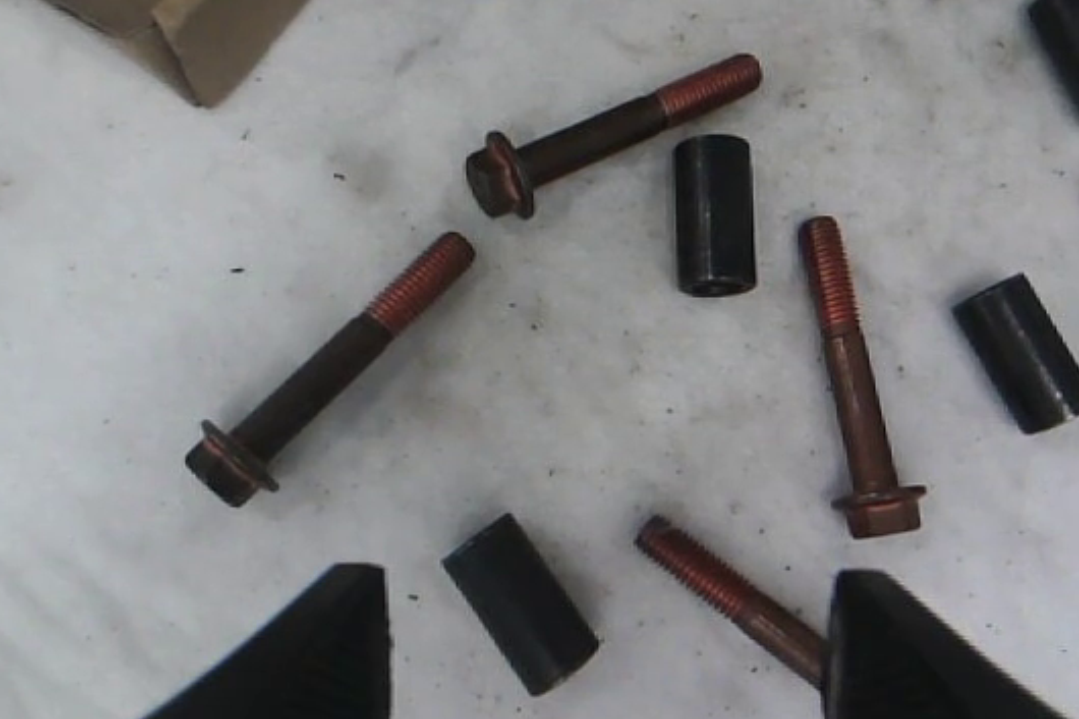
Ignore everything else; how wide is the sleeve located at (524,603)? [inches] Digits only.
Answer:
0.6
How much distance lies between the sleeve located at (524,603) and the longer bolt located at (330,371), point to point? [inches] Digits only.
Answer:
2.5
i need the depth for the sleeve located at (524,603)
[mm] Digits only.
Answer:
201
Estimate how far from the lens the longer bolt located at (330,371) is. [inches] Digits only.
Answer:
8.3
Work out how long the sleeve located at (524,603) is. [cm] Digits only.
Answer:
3.4
